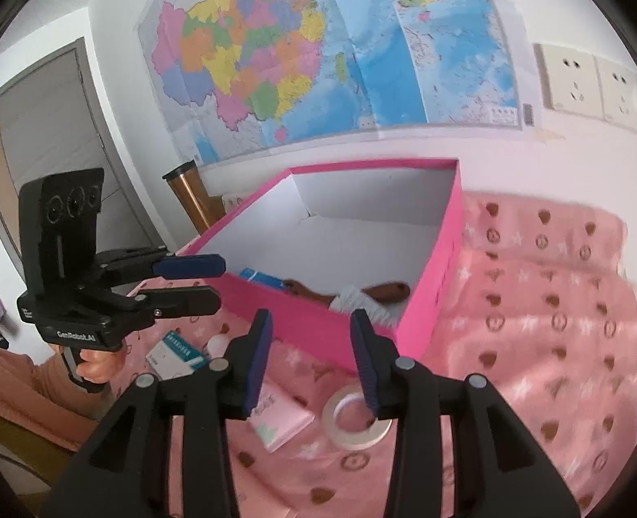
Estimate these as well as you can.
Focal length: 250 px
(1) Find the depth of the white carton near (177, 356). Reply in plain English.
Solution: About 10.7 in.
(2) Determine whether the pink packet near (279, 418) is positioned at a distance of less than 4 in from the camera.
Solution: nope
(3) Verify: the tape roll near (357, 418) has smaller depth from the camera than the pink box near (423, 291).
Solution: nope
(4) I'd like the distance from the camera to point (191, 106). Reply in plain English.
Solution: It's about 20.7 in away.
